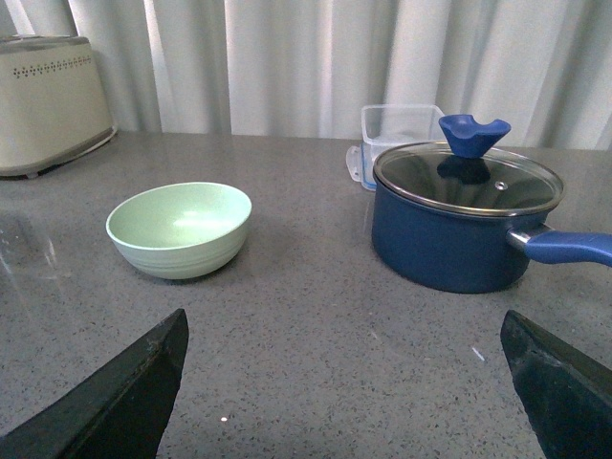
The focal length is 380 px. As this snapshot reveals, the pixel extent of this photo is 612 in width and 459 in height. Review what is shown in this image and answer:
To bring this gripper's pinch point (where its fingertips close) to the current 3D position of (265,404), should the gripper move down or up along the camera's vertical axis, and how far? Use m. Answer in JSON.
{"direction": "down", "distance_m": 0.091}

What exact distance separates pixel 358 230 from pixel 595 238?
0.770 feet

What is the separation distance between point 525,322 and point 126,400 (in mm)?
90

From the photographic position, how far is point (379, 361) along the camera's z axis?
0.925 feet

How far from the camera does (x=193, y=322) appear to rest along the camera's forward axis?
1.040 ft

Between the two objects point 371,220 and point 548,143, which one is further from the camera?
point 548,143

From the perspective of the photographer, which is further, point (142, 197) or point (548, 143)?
point (548, 143)

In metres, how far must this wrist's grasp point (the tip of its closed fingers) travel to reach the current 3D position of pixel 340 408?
0.17

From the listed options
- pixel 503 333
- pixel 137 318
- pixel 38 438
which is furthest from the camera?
pixel 137 318

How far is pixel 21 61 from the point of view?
0.55 m

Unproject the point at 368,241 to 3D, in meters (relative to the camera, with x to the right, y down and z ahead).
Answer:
(0.070, 0.008, 0.428)

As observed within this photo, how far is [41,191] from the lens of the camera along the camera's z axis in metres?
0.54

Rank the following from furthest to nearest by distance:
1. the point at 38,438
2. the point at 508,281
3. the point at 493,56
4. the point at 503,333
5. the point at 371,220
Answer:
1. the point at 493,56
2. the point at 371,220
3. the point at 508,281
4. the point at 503,333
5. the point at 38,438

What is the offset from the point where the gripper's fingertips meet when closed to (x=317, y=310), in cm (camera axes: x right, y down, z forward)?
(0.2, 4.4, 23.1)

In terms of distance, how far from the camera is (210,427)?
0.781ft

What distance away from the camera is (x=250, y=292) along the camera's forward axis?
0.35 m

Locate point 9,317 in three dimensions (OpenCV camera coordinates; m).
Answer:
(-0.254, 0.072, 0.322)

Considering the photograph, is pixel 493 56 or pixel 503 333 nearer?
pixel 503 333

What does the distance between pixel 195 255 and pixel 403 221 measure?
0.18 metres

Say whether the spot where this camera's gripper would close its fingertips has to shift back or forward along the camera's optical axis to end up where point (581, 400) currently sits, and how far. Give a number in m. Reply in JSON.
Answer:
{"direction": "back", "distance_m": 0.026}

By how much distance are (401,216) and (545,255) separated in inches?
4.56

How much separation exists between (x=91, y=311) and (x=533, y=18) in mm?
748

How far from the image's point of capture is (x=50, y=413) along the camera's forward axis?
0.06 metres

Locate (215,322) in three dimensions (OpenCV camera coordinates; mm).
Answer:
(-76, 74, 317)

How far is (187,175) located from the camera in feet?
1.96

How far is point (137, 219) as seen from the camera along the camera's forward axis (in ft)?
1.28

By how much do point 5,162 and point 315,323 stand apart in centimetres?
54.6
